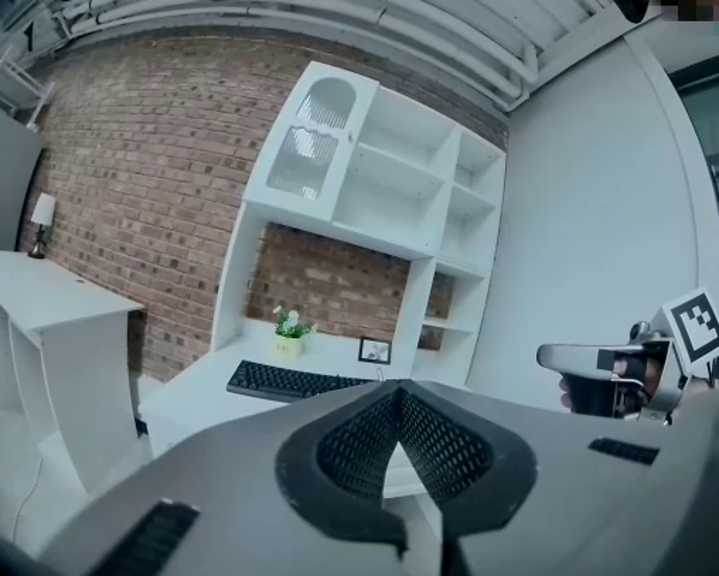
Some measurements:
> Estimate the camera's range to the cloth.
I'd need a view that shows the cloth, and this one doesn't.
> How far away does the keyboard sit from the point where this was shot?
571 mm
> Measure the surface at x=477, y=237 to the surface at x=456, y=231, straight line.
148 mm
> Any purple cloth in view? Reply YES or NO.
NO
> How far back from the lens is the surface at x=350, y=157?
662 mm
